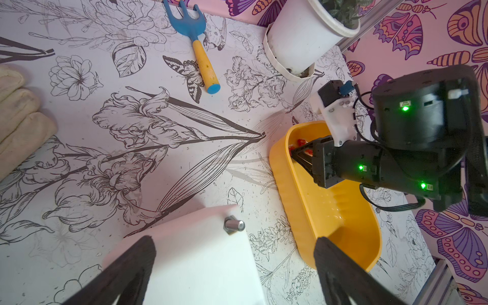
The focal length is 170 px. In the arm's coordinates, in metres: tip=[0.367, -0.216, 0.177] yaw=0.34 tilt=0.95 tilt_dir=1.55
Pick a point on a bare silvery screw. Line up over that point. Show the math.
Bare silvery screw: pixel (234, 225)
Spot straight below the gripper: (206, 239)
Offset right in the picture ≈ 0.023 m
Offset up in the picture ≈ 0.010 m
Picture right, in the arm's axes = (cos(yaw), sin(yaw)) = (cos(0.34), sin(0.34)) = (0.943, 0.333)
Picture up, in the arm's axes = (-sin(yaw), cos(yaw)) = (-0.333, 0.943)
Move = offset right × picture right + offset up × picture up = 0.023 × (0.943, 0.333) + 0.010 × (-0.333, 0.943) = (0.018, 0.017) m
Target = tip + move = (0.367, -0.216) + (0.018, 0.017) = (0.385, -0.199) m
Distance to move = √(0.018² + 0.017²) = 0.025 m
Already lined up (within 0.02 m)? 0.025 ≥ 0.02, so no
